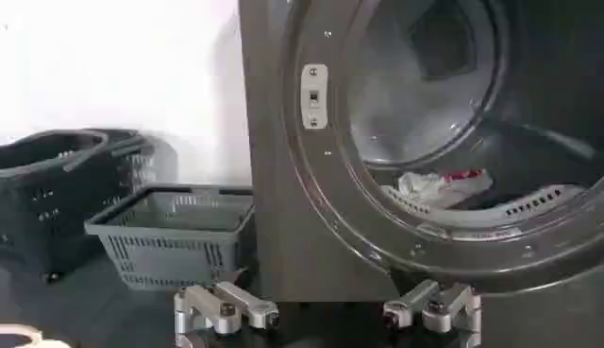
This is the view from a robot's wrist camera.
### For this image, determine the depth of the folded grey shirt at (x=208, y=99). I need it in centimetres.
Can't see any folded grey shirt

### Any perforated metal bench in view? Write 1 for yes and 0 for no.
0

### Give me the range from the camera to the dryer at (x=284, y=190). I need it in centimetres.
4.2

